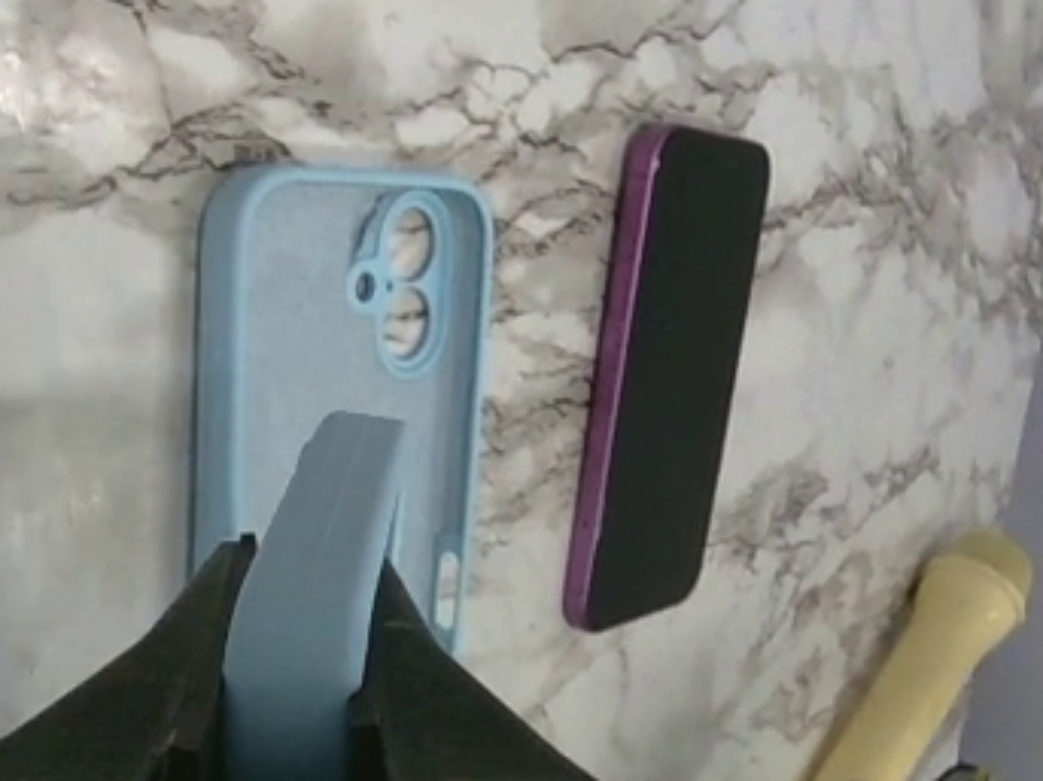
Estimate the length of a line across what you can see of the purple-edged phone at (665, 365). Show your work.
True span ≈ 14.4 cm
Edge pixels: (626, 622), (702, 132)
Span in pixels = sqrt((702 - 626)^2 + (622 - 132)^2) = 496 px
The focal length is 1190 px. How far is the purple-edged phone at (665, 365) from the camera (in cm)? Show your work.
Depth = focal length * true span / span in pixels = 1190 * 14.4 / 496 = 34.5 cm
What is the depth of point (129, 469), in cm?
22.0
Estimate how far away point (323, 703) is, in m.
0.096
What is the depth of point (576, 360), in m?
0.324
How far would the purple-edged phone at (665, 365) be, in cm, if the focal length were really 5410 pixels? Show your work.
Depth = focal length * true span / span in pixels = 5410 * 14.4 / 496 = 157.1 cm
